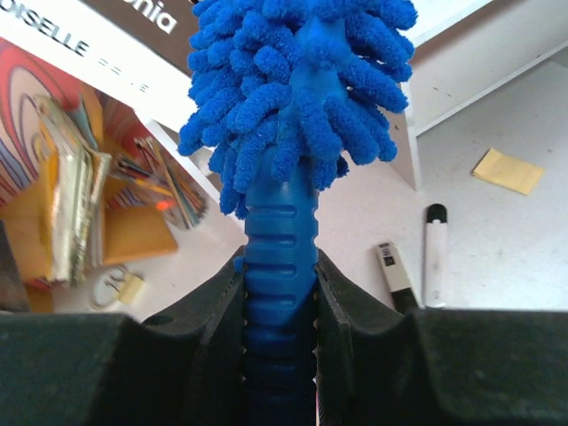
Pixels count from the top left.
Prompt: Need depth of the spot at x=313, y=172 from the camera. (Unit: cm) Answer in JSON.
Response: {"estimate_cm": 11.1}

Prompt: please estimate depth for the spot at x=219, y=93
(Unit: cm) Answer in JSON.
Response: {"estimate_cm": 11.1}

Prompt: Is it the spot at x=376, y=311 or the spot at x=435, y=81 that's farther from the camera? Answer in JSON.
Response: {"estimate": "spot at x=435, y=81"}

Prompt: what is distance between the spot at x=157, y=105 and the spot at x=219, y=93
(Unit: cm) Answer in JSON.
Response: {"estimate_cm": 17.5}

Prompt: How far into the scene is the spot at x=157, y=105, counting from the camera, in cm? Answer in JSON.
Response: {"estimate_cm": 26.3}

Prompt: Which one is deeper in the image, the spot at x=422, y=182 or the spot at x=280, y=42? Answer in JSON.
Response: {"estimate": "spot at x=422, y=182"}

